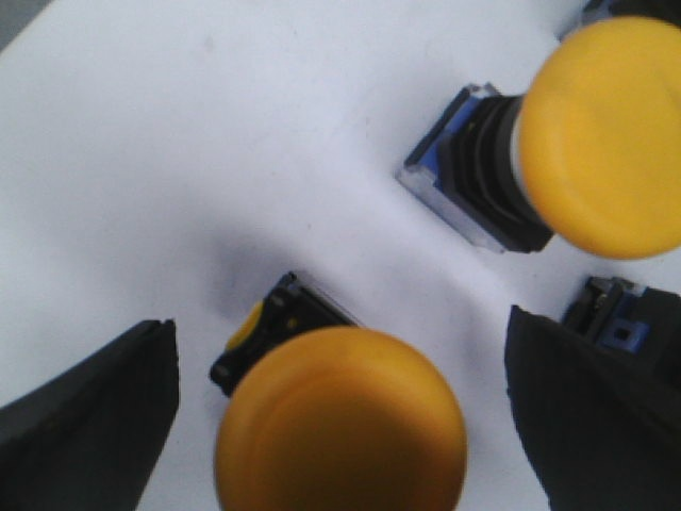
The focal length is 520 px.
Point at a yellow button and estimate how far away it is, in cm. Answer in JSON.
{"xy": [599, 146], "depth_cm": 8.2}
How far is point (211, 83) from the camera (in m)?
0.15
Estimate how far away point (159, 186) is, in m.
0.14
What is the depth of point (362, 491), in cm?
7.6
